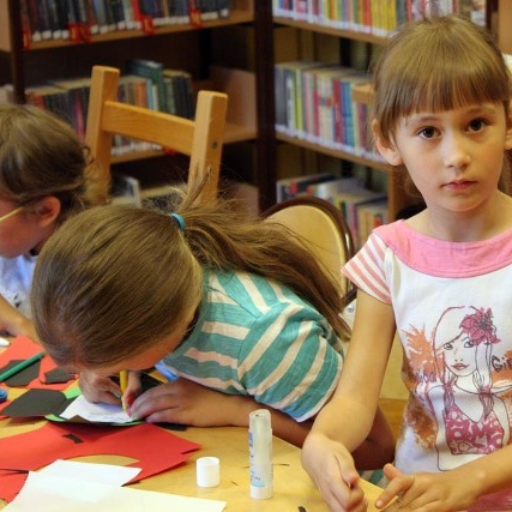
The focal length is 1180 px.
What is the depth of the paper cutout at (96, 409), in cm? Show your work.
Edges: (62, 412), (133, 420)
Physical size ≈ 9.5 cm
Size in pixels = √((133 − 62)² + (420 − 412)²) = 71 px
Distance = focal length × physical size ÷ size in pixels = 1180 × 9.5 ÷ 71 = 157.9 cm
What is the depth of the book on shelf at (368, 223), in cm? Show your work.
Edges: (359, 205), (359, 248)
Physical size ≈ 14.7 cm
Size in pixels = 248 − 205 = 43 px
Distance = focal length × physical size ÷ size in pixels = 1180 × 14.7 ÷ 43 = 403.4 cm
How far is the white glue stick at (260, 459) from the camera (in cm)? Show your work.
Edges: (260, 408), (260, 499)
Physical size ≈ 10.1 cm
Size in pixels = 499 − 408 = 91 px
Distance = focal length × physical size ÷ size in pixels = 1180 × 10.1 ÷ 91 = 131.0 cm
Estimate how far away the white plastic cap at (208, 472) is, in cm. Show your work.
Edges: (208, 456), (208, 488)
Physical size ≈ 3.6 cm
Size in pixels = 488 − 456 = 32 px
Distance = focal length × physical size ÷ size in pixels = 1180 × 3.6 ÷ 32 = 132.8 cm
